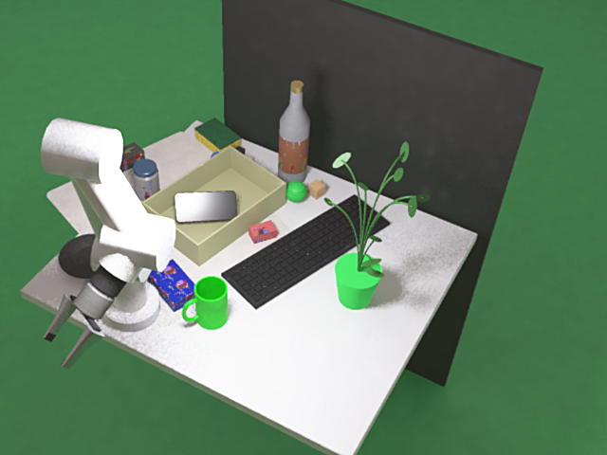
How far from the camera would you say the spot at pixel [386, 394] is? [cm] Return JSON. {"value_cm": 181}
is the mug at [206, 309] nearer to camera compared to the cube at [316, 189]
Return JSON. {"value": true}
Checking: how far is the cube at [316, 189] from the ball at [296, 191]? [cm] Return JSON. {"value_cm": 6}
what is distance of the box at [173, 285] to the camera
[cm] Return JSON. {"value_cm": 194}
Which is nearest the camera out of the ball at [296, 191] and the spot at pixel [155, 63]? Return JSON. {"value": "ball at [296, 191]"}
